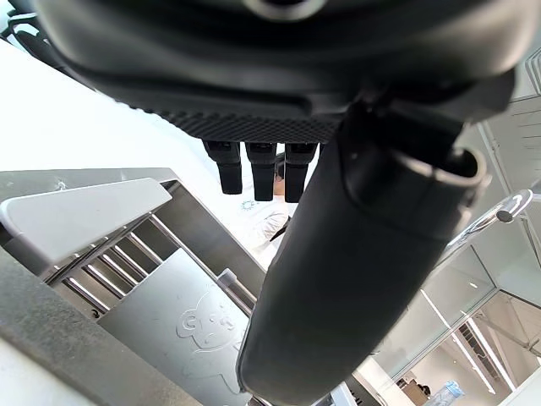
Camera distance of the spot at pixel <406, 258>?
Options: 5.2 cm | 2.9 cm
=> 5.2 cm
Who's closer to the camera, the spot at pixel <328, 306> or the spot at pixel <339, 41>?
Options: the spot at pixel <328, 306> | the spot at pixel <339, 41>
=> the spot at pixel <339, 41>
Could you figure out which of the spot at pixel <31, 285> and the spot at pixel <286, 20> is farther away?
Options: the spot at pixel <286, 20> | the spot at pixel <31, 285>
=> the spot at pixel <31, 285>
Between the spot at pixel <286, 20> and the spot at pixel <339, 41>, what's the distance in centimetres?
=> 0.8 cm
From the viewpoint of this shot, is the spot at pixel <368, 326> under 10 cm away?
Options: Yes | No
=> Yes
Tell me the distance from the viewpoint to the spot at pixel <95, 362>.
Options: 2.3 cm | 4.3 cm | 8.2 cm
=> 8.2 cm
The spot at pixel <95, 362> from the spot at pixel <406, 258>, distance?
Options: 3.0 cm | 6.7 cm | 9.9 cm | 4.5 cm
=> 9.9 cm
